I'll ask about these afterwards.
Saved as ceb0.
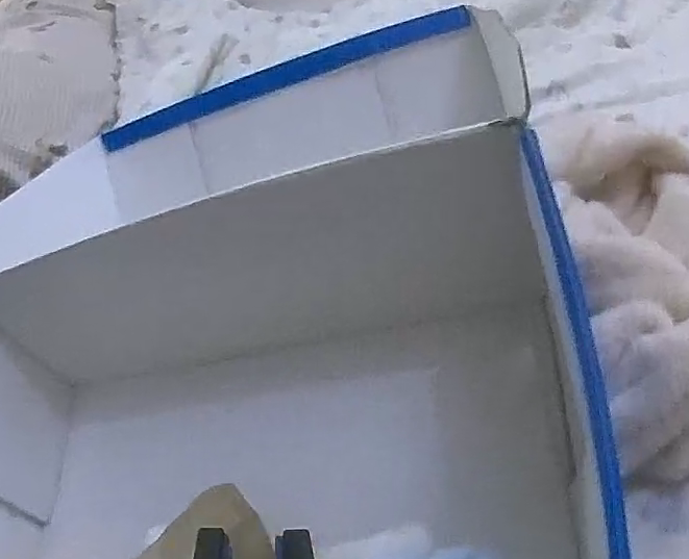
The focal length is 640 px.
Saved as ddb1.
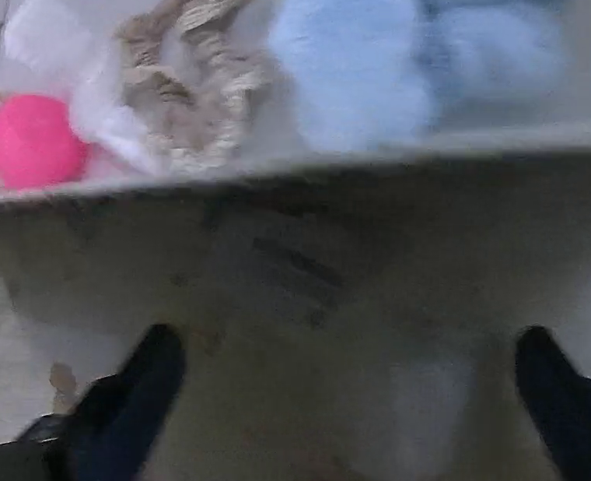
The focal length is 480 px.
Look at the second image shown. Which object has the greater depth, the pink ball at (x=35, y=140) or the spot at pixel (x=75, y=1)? the spot at pixel (x=75, y=1)
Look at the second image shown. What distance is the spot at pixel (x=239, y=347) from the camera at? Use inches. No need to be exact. 6 inches
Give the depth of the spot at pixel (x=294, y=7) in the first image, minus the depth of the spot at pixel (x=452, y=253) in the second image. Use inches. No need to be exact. 43 inches
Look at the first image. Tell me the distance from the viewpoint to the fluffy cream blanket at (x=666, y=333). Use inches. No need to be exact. 11 inches
